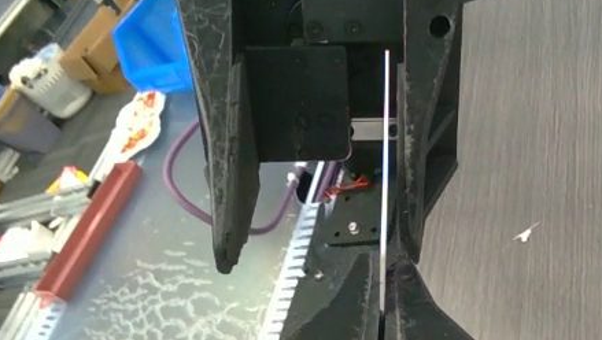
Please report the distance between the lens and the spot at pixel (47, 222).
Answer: Roughly 0.910 metres.
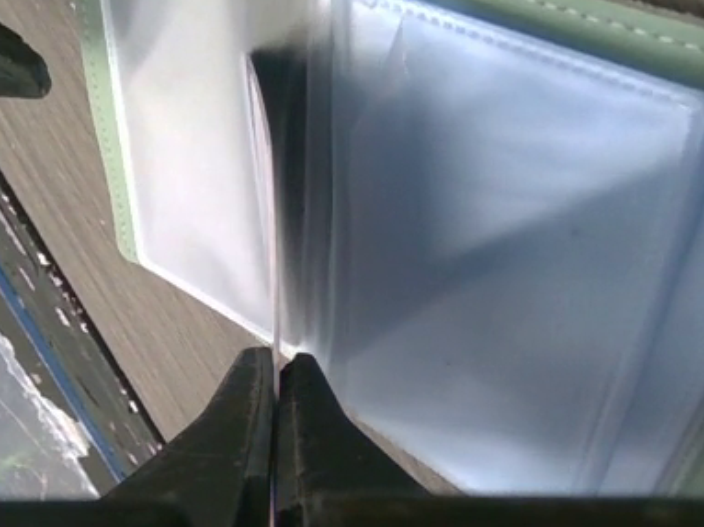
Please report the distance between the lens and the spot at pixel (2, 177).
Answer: Roughly 0.291 metres.
